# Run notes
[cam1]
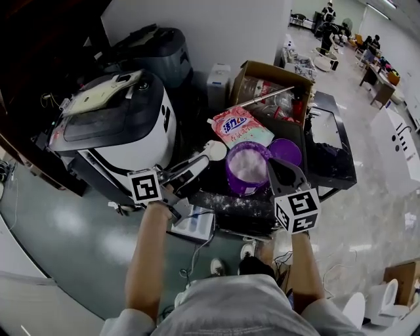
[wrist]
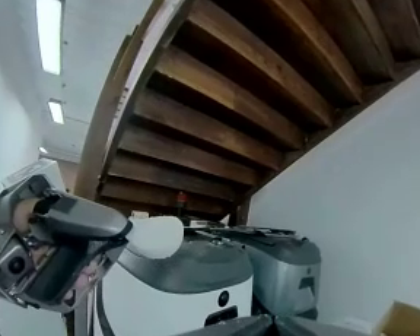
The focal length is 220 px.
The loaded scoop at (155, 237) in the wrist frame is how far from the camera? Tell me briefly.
That's 0.19 m.
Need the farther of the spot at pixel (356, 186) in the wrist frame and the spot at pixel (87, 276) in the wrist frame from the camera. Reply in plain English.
Looks like the spot at pixel (356, 186) in the wrist frame.
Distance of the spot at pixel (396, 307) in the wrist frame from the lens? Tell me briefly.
Its depth is about 0.54 m.
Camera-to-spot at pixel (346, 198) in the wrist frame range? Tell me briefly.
The depth is 1.26 m.
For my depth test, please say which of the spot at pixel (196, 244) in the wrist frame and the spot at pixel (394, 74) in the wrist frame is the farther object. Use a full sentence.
It would be the spot at pixel (394, 74) in the wrist frame.
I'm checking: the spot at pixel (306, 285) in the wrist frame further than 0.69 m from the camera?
Yes.
